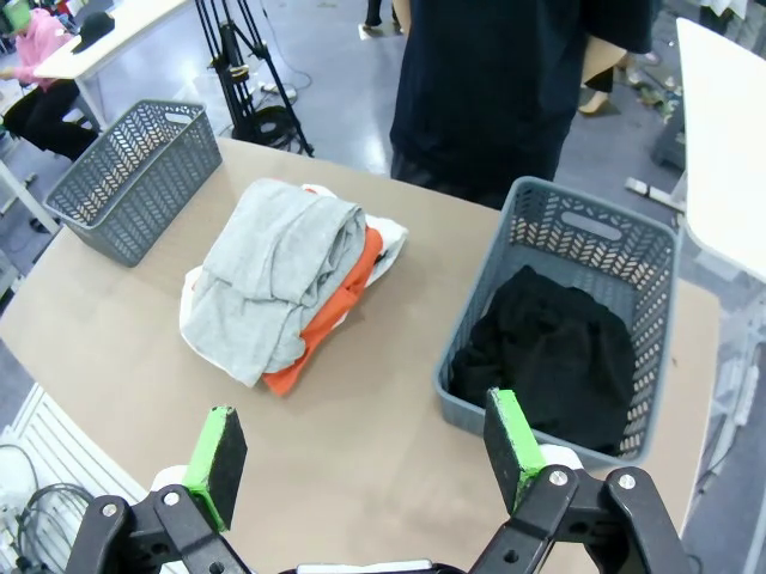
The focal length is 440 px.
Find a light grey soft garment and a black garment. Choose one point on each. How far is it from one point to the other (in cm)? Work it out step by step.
Light grey soft garment: at (289, 245), depth ≈ 49.1 cm
Black garment: at (546, 343), depth ≈ 46.3 cm
Difference in the image plane ≈ 31.1 cm
Depth difference = 49.1 - 46.3 = 2.8 cm
Distance = √(difference in the image plane² + depth difference²) = √(31.1² + 2.8²) = 31.2 cm
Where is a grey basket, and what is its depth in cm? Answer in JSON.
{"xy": [126, 215], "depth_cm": 60.1}
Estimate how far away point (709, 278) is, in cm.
81.1
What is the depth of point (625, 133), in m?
2.019
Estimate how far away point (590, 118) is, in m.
2.084
